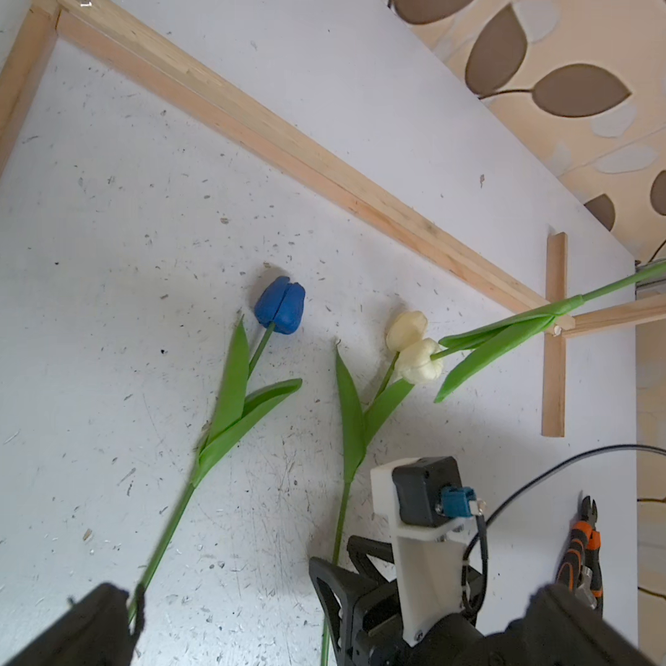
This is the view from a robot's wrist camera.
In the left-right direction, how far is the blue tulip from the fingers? 4 cm to the left
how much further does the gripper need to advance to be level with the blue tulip Roughly 25 cm
